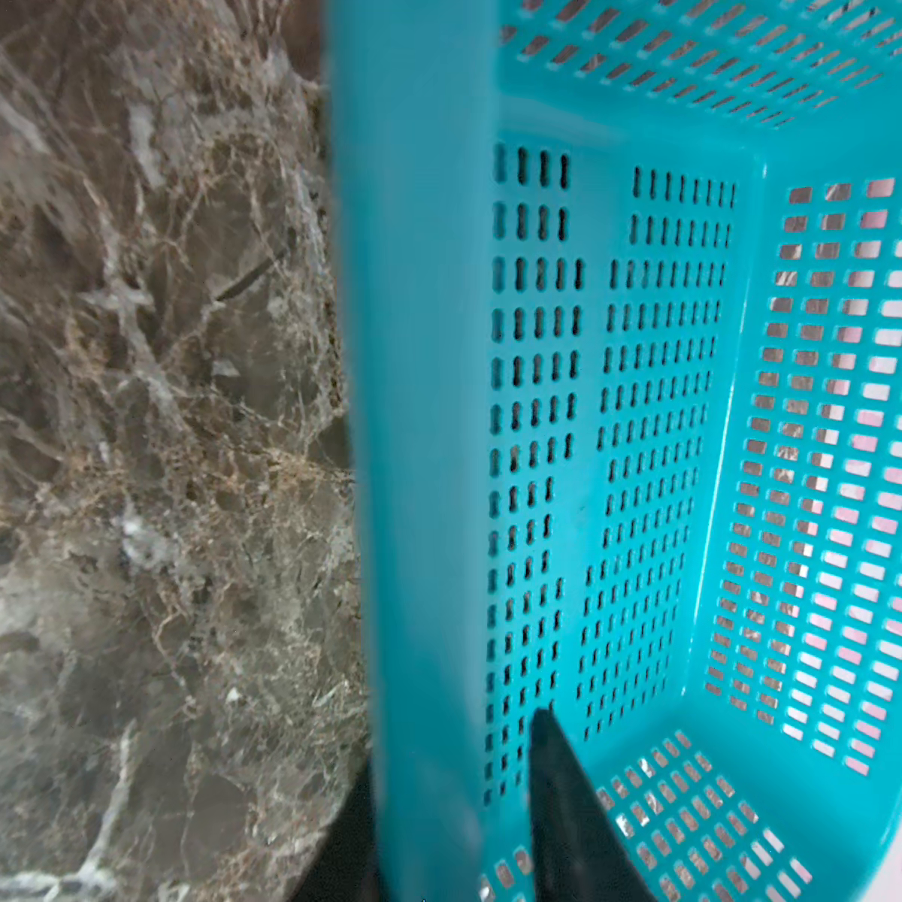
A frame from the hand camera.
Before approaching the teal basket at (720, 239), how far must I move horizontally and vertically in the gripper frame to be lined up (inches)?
right 4.0 / up 2.7

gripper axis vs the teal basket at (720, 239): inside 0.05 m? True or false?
false

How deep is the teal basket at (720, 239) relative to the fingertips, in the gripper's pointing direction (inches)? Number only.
5.9

